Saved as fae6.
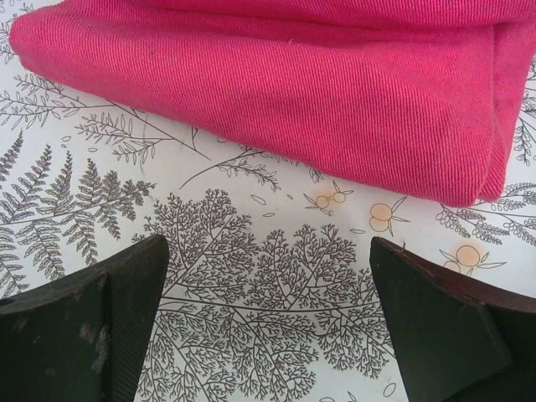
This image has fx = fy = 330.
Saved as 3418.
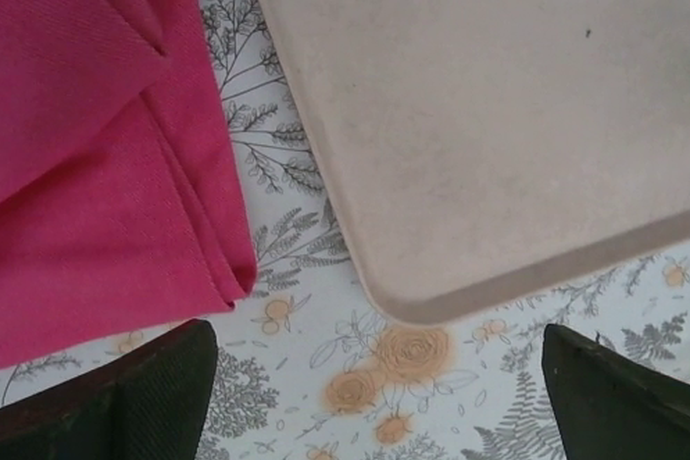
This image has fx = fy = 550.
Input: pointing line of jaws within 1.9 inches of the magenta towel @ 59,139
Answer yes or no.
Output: No
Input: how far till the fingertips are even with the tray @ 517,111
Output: 5.1 inches
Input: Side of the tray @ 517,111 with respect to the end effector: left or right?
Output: Right
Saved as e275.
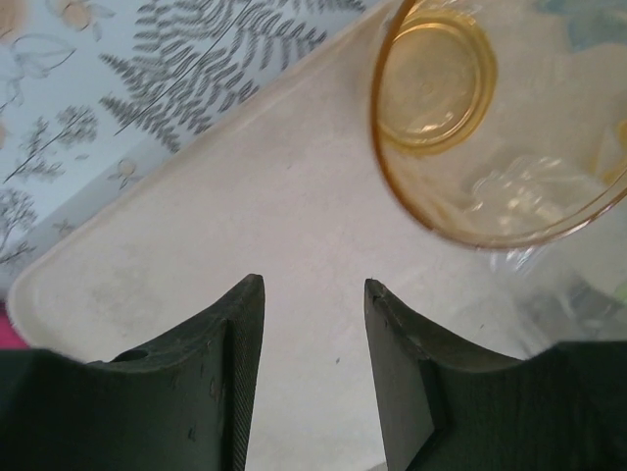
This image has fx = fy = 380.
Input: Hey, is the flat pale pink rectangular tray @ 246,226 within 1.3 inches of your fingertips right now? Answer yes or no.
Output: No
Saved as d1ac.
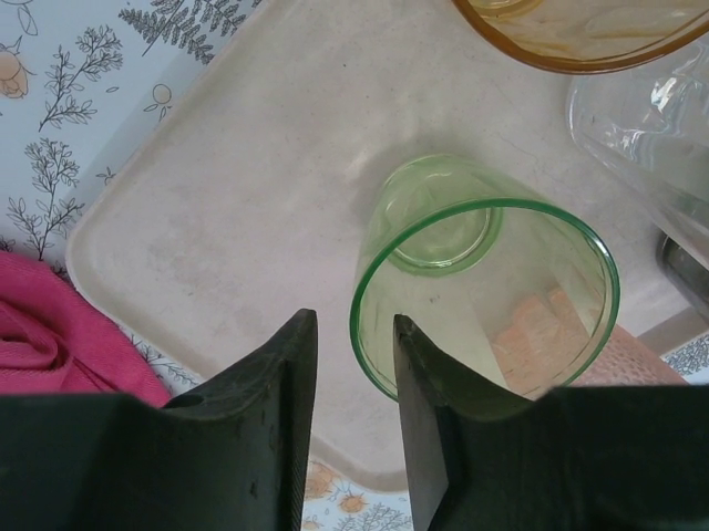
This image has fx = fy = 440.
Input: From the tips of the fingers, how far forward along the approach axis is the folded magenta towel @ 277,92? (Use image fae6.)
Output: 2.3 inches
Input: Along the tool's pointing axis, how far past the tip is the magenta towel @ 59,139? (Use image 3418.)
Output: 2.7 inches
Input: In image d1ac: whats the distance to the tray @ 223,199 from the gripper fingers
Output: 4.0 inches
